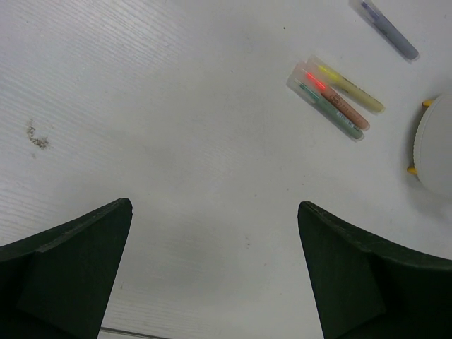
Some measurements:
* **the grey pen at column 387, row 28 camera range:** 31 cm
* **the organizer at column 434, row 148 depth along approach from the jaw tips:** 14 cm
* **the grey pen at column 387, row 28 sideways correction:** right 19 cm
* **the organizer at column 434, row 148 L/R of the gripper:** right
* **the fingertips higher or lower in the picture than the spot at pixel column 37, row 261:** higher
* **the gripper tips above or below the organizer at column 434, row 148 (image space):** below
